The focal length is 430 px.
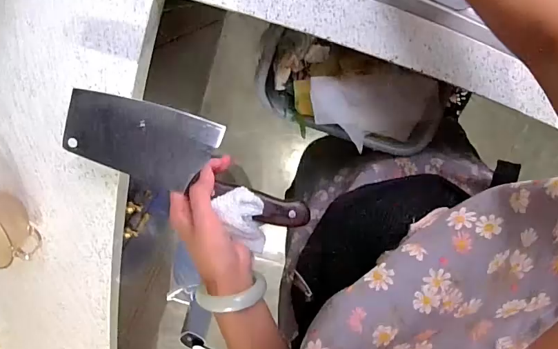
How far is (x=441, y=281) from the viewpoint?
0.865 ft

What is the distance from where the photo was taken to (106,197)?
1.763ft

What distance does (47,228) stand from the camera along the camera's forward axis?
0.569m

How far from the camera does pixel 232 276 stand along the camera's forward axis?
407 millimetres

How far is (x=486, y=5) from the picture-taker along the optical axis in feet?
1.000

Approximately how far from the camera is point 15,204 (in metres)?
0.537

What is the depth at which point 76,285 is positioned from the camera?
61.1cm

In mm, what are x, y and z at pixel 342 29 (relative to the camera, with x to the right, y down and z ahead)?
(67, -156, 434)

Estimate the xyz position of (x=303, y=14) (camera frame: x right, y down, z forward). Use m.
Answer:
(0.025, -0.170, 0.430)

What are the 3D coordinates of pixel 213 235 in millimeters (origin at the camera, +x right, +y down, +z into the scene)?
(-63, 58, 399)

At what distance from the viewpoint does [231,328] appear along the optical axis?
0.404m

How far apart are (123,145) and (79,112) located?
2.42 inches

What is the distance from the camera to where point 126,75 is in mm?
469
